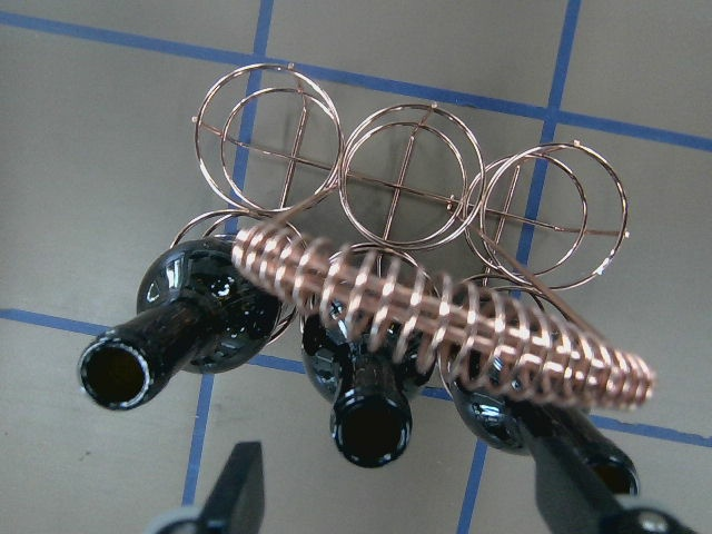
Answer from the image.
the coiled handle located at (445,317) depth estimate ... 9.9 centimetres.
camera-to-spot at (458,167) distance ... 41.2 centimetres.
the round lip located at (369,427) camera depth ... 17.1 centimetres.
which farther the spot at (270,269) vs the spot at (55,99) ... The spot at (55,99).
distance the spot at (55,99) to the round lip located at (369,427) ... 39.7 centimetres.
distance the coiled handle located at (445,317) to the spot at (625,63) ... 39.6 centimetres.
